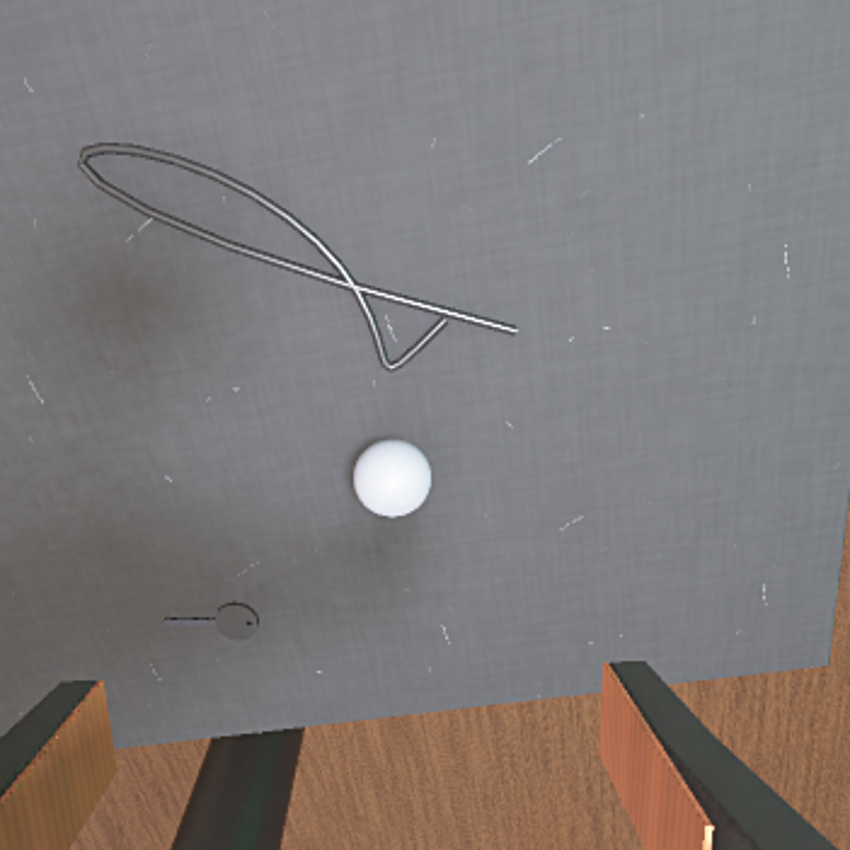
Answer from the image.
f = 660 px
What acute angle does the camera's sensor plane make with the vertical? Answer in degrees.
70 degrees
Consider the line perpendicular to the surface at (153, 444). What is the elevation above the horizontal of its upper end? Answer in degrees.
90 degrees
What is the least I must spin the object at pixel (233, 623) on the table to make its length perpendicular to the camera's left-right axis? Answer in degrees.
82 degrees
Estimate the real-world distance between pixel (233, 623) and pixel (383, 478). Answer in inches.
6.0in
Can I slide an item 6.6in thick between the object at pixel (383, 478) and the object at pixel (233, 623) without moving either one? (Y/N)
N
